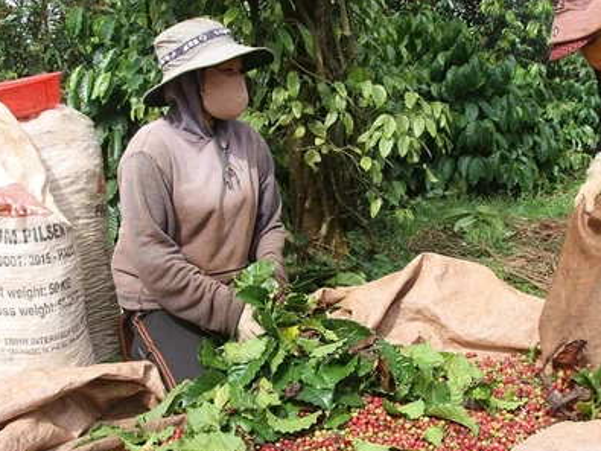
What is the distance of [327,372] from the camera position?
212 cm

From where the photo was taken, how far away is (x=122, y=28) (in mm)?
4028

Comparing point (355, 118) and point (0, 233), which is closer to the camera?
point (0, 233)

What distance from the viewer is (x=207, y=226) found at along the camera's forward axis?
257 centimetres

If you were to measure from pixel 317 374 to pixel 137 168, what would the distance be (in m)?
0.86

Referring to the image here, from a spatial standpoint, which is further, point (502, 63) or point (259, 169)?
point (502, 63)

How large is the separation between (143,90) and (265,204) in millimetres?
1119

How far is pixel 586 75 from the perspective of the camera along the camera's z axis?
774 centimetres

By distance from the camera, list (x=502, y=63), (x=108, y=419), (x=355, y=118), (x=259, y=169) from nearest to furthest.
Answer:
1. (x=108, y=419)
2. (x=259, y=169)
3. (x=355, y=118)
4. (x=502, y=63)

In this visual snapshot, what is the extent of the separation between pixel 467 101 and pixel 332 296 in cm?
355

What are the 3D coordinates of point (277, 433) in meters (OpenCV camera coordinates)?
(-0.06, 0.55, 2.02)

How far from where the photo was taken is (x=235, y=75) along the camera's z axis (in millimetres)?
2512

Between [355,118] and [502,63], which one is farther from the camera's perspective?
[502,63]

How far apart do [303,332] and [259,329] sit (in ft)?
0.45

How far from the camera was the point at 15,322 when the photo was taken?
241cm

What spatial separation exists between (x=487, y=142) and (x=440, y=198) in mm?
583

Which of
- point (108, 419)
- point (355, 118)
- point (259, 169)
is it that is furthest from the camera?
point (355, 118)

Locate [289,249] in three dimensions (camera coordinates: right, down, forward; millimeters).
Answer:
(-48, 110, 3555)

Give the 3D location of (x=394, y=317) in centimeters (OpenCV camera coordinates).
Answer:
(33, 33, 268)

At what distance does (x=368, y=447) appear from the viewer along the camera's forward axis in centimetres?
190

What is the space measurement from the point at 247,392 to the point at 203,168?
2.59 ft

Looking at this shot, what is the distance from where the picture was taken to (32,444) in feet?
6.62

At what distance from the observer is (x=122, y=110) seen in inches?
150
